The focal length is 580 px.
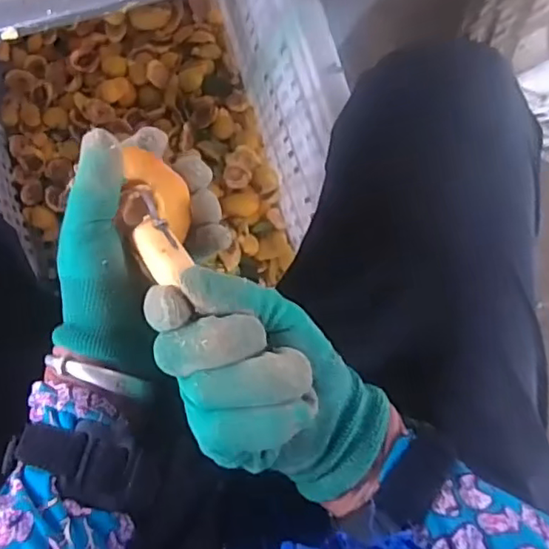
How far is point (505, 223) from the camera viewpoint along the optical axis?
16.07 inches

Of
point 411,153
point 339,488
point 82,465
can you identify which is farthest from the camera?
point 411,153

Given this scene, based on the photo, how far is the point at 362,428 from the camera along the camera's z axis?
0.31m

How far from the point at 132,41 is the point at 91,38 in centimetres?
5.2

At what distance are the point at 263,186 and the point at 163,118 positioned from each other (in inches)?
5.81

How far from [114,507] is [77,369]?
0.07 metres

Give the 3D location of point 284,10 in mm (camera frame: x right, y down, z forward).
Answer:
(5, -245, 531)

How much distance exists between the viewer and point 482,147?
404 mm

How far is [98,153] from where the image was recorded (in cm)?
28.9

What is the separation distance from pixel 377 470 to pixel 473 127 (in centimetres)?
22.2

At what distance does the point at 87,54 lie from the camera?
2.256 ft

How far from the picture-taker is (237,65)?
0.73 m

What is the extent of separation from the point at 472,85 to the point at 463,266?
116 millimetres

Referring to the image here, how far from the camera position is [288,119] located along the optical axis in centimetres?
60.2

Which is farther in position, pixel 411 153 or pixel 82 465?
pixel 411 153

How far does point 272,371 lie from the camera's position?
28.2cm

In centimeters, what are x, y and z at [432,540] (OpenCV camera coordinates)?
(6.5, 11.9, 30.4)

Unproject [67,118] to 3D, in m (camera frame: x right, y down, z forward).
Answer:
(-0.265, -0.201, 0.684)

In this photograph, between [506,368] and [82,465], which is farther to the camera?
[506,368]

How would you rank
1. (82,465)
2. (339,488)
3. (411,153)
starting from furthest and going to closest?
1. (411,153)
2. (339,488)
3. (82,465)

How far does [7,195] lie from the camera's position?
0.60 metres

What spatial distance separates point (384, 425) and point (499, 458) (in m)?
0.10
